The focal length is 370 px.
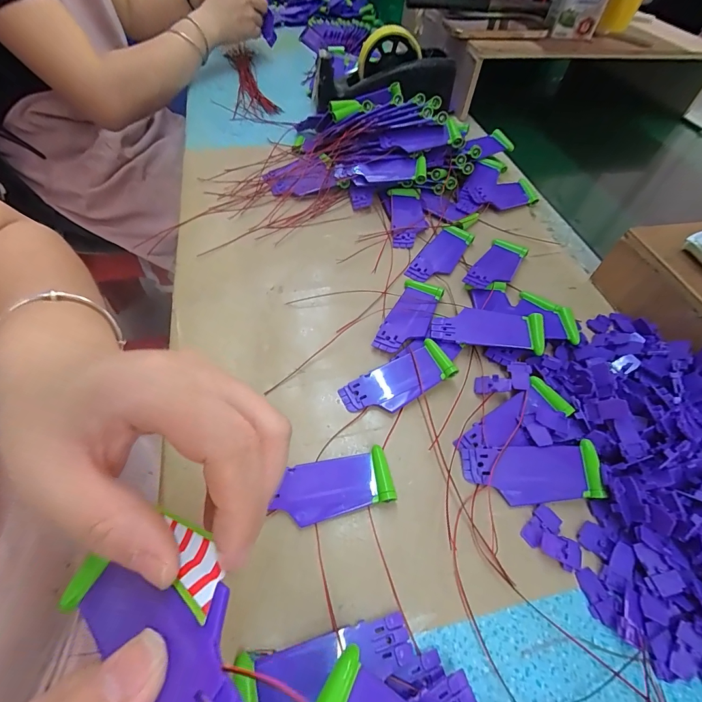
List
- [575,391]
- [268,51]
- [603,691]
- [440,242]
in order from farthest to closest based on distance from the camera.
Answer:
[268,51]
[440,242]
[575,391]
[603,691]

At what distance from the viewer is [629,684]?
0.630 feet

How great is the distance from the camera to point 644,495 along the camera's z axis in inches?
9.06

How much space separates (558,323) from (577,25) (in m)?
0.552

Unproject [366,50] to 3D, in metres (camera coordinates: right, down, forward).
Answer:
(0.021, -0.400, 0.487)

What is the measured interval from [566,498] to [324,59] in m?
0.554

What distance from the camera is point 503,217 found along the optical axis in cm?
42.7

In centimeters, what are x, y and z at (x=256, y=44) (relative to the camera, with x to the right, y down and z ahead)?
(-16.9, -54.6, 65.2)

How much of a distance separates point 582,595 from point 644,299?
252mm

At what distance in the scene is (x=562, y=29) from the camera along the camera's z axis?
21.75 inches

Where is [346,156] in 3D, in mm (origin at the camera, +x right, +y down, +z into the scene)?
(-6, -230, 431)

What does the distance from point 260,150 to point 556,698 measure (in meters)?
0.592

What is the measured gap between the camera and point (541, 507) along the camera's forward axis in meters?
0.239

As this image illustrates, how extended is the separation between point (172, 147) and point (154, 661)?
2.925 feet

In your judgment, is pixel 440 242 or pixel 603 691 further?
pixel 440 242

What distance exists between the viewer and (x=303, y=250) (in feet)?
1.271

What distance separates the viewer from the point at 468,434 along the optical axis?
26.5cm

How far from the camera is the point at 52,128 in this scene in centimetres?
60.1

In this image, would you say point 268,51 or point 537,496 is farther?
point 268,51

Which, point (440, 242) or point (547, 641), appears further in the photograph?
point (440, 242)

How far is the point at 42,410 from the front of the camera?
0.433 ft

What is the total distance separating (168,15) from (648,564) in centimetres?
103.5

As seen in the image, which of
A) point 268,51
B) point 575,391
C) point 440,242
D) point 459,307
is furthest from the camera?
point 268,51
